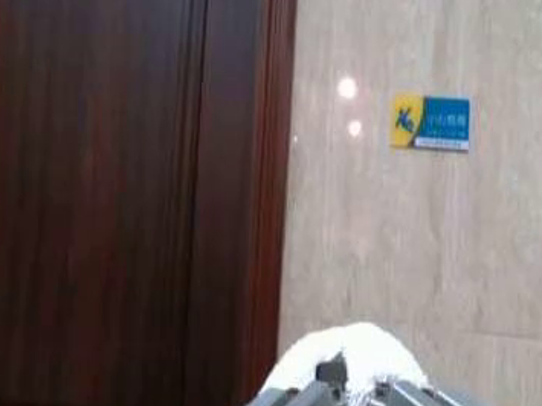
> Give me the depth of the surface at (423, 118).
73.4 centimetres
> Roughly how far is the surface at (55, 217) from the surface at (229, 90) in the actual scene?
36.1 centimetres
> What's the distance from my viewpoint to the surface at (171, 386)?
87.9 centimetres
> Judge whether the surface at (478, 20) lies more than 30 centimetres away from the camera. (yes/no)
yes
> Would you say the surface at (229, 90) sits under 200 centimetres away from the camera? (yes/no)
yes
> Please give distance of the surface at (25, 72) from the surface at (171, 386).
51.6 centimetres
